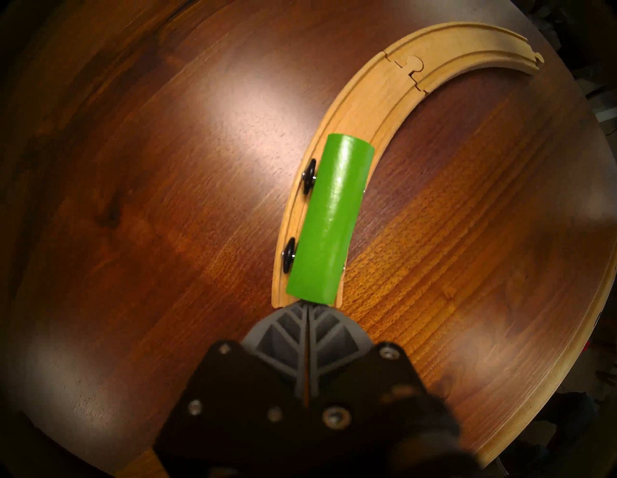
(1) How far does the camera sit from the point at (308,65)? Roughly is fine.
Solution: 14 centimeters.
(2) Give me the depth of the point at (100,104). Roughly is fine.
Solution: 13 centimeters.
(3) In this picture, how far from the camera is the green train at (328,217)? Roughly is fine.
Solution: 11 centimeters.
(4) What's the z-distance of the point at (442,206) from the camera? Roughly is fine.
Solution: 15 centimeters.
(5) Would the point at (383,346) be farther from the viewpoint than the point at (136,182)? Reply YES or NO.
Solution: NO.
